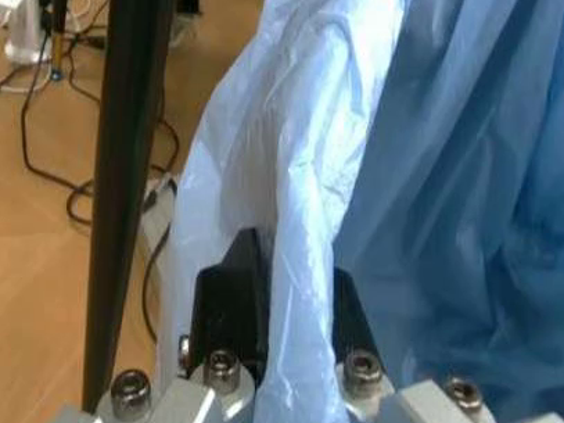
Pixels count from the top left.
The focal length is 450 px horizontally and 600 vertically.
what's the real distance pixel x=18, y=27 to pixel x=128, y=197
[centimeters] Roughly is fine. The Euclidean distance from pixel x=18, y=27 to pixel x=128, y=197 measures 84 cm.
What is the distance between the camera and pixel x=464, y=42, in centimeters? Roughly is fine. The z-distance from the camera to pixel x=464, y=42 is 16 cm.
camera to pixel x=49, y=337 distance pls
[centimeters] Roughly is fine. The distance from the camera to pixel x=49, y=337 is 66 cm.
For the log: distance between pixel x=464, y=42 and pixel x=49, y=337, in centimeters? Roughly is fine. Measured point to point, pixel x=464, y=42 and pixel x=49, y=337 are 68 cm apart.
